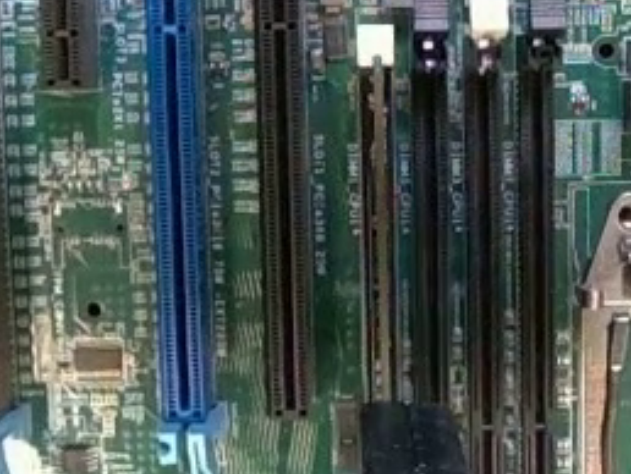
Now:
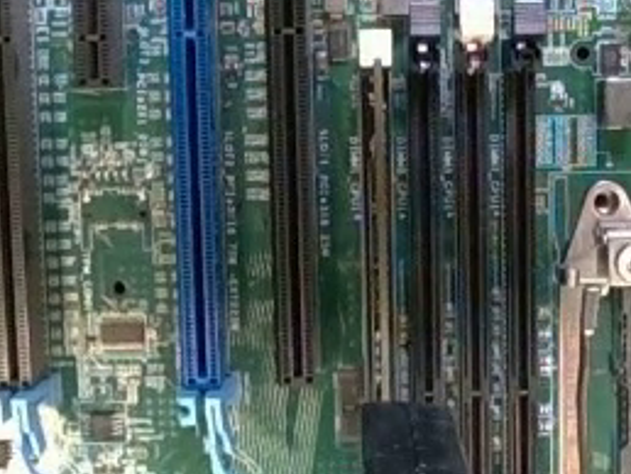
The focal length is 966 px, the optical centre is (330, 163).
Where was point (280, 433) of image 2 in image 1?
[271, 469]
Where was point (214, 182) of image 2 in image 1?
[197, 192]
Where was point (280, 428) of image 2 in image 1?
[271, 464]
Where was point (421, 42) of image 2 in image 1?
[427, 38]
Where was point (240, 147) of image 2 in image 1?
[227, 155]
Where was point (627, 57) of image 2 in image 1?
out of view
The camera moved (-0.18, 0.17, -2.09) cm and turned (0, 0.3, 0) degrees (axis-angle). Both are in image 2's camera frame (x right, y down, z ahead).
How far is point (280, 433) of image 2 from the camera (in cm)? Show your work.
Match in image 1: (271, 469)
Lens distortion: small
With the camera's turn undone = (271, 469) rotated by (0, -0.3, 0) degrees = (266, 469)
Disparity in y = 469 - 433 = 36 px
Pixels from centre = 469 - 163 = 306 px
Depth = (focal length × move down - pixels from centre × move ahead) / disparity = (966 × 0.17 - 306 × (-2.09)) / 36 = (164.22 - (-639.54)) / 36 = 803.76 / 36 = 22.3 cm
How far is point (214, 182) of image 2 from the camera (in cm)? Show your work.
Match in image 1: (197, 192)
Lens distortion: small
With the camera's turn undone = (197, 192) rotated by (0, -0.3, 0) degrees = (192, 192)
Disparity in x = 192 - 214 = -22 px
Pixels from centre = 192 - 330 = -138 px
Depth = (focal length × move right - pixels from centre × move ahead) / disparity = (966 × (-0.18) - (-138) × (-2.09)) / (-22) = (-173.88 - 288.42) / (-22) = -462.3 / (-22) = 21.0 cm
